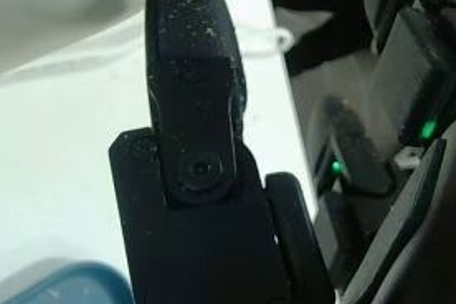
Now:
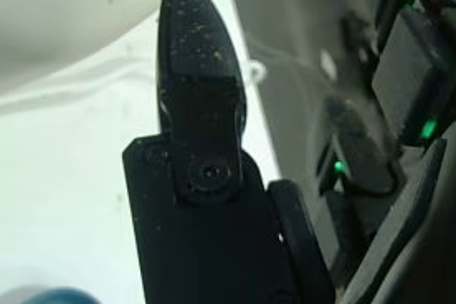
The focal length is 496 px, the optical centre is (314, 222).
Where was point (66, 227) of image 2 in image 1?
[91, 198]
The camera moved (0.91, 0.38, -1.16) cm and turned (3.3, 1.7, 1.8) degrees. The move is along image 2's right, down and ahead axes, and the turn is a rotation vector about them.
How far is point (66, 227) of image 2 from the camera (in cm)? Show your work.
Match in image 1: (91, 198)
Lens distortion: small
With the camera's turn undone = (91, 198) rotated by (-3.3, -1.7, -1.8) degrees = (73, 234)
Disparity in x = 73 - 66 = 7 px, too small to triangulate
Estimated depth: about 28.8 cm
